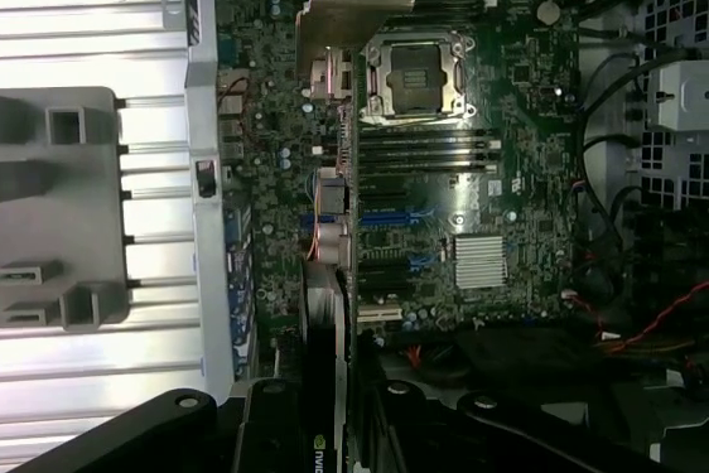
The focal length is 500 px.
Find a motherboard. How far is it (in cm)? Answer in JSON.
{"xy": [461, 110], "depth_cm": 41.8}
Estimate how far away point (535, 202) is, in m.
0.430
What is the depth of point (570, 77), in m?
0.421
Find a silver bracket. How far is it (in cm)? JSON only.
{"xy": [351, 0], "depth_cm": 11.5}
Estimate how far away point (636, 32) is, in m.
0.434
